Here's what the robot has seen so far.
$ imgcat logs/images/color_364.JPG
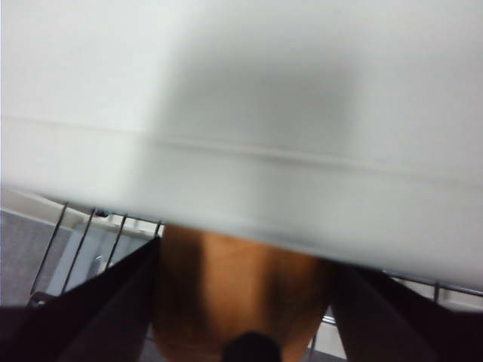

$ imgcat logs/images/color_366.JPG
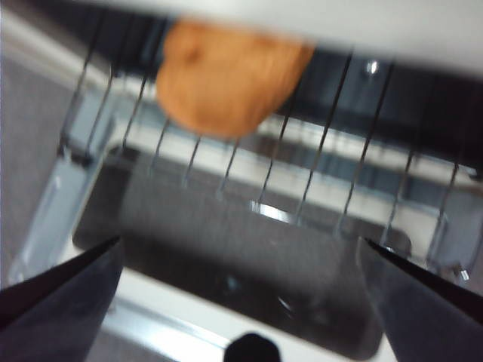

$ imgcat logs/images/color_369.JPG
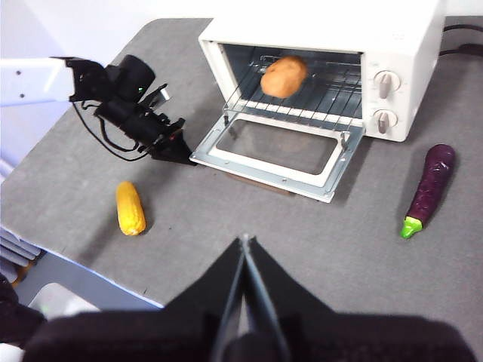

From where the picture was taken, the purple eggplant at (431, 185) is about 507 millimetres away.
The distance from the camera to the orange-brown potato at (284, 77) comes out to 593 millimetres.
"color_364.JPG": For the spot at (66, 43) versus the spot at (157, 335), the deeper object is the spot at (157, 335).
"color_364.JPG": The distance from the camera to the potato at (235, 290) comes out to 84 millimetres.
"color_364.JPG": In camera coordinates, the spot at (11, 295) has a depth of 292 millimetres.
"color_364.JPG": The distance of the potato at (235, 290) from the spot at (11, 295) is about 297 millimetres.
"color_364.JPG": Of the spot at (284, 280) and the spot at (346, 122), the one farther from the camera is the spot at (284, 280).
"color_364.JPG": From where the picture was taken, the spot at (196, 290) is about 88 millimetres away.
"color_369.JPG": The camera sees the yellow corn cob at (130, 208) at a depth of 643 millimetres.
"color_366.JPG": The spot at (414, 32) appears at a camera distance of 61 millimetres.
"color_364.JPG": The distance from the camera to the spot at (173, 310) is 93 millimetres.
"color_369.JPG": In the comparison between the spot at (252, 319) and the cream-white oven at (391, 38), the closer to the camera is the spot at (252, 319).
